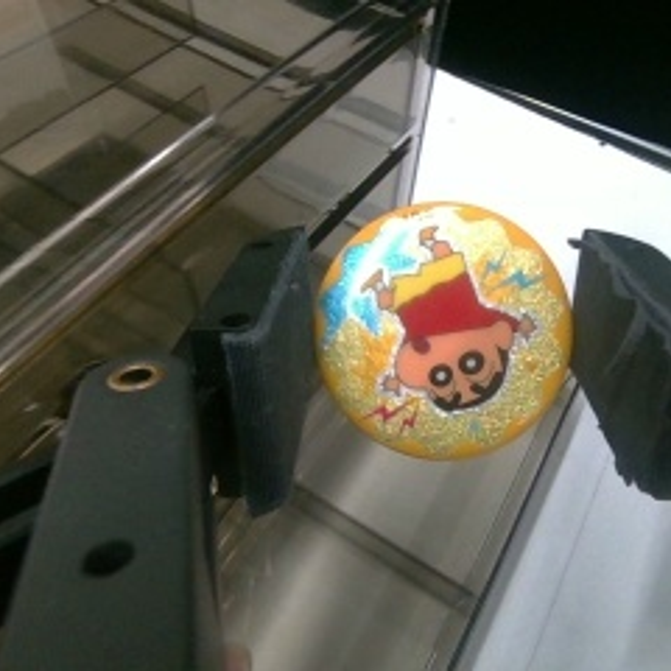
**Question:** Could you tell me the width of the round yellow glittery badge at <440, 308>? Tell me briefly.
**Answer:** In reality, the round yellow glittery badge at <440, 308> is 1.6 inches wide.

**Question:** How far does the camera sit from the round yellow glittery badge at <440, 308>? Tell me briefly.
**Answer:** The camera sees the round yellow glittery badge at <440, 308> at a depth of 3.6 inches.

